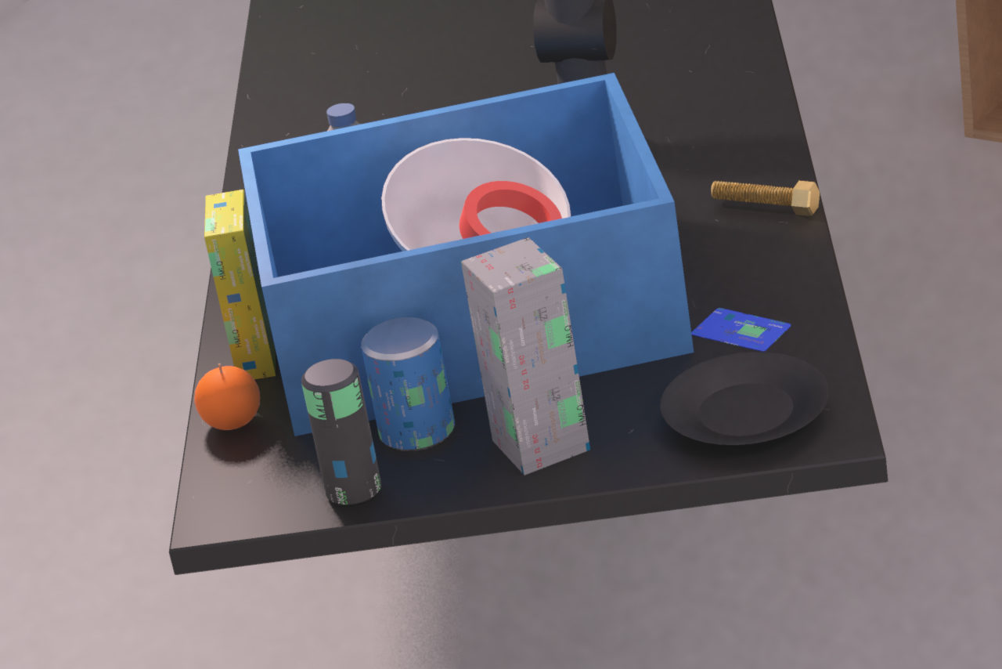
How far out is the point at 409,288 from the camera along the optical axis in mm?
2621

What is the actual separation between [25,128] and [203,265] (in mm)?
715

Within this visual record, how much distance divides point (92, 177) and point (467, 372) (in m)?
2.23

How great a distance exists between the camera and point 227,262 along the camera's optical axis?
2.71 meters

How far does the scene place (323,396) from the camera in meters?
2.50

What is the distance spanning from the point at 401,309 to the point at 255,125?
721 mm

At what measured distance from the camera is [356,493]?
8.372 feet

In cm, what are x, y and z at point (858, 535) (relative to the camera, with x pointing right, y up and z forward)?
(46.3, -26.0, 356.4)

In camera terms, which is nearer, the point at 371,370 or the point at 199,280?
the point at 371,370

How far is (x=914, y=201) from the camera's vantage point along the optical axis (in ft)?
14.07

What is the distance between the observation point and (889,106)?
4.57m

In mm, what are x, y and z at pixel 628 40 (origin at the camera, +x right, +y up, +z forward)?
(155, 357, 3337)

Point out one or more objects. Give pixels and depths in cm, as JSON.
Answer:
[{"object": "box", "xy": [239, 283], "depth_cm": 272.6}, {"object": "card", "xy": [740, 329], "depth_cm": 272.8}]

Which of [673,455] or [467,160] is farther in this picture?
[467,160]

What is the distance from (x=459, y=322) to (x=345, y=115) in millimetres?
381

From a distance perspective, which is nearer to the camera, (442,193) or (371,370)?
(371,370)

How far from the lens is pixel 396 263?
2.60 meters

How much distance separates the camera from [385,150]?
2.87 metres
